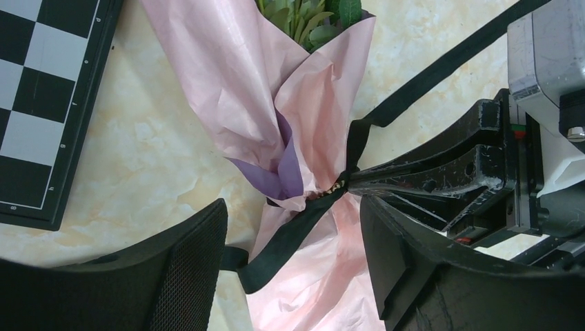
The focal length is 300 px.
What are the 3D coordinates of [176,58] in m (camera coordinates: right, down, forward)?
(-0.081, -0.071, 0.197)

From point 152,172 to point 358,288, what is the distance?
23.0 centimetres

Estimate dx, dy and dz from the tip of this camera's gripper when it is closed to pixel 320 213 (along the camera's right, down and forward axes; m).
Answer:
(0.019, 0.019, 0.092)

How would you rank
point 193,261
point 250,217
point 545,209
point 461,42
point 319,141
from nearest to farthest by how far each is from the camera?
1. point 193,261
2. point 545,209
3. point 319,141
4. point 250,217
5. point 461,42

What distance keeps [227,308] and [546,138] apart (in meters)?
0.299

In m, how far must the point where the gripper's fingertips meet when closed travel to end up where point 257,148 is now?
0.091

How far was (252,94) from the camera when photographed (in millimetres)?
200

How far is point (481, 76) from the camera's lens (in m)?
0.378

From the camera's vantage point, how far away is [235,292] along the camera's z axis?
1.006ft

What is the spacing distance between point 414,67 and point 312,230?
0.235m

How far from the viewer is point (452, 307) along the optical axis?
64 millimetres

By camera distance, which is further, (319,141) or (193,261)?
(319,141)

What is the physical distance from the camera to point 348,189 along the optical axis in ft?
0.824

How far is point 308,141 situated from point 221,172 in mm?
98

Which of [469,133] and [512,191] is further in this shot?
[469,133]

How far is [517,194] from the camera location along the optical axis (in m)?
0.144

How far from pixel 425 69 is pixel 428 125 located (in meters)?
0.067

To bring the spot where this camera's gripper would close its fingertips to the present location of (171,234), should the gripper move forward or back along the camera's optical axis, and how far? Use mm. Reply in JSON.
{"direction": "back", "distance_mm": 53}

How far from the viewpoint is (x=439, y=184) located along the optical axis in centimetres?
17.9

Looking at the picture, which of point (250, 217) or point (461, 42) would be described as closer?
point (250, 217)

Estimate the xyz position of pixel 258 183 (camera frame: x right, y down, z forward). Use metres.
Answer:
(-0.030, 0.013, 0.227)

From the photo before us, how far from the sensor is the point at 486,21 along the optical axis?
0.376 m

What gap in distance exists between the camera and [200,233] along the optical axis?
4.08 inches

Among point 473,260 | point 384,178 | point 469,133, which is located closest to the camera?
point 473,260

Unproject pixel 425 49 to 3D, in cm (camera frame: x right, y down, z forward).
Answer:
(15.2, -13.8, 35.3)

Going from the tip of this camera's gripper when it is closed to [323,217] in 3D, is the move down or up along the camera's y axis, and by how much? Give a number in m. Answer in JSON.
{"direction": "down", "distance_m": 0.024}

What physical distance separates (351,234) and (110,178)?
0.233m
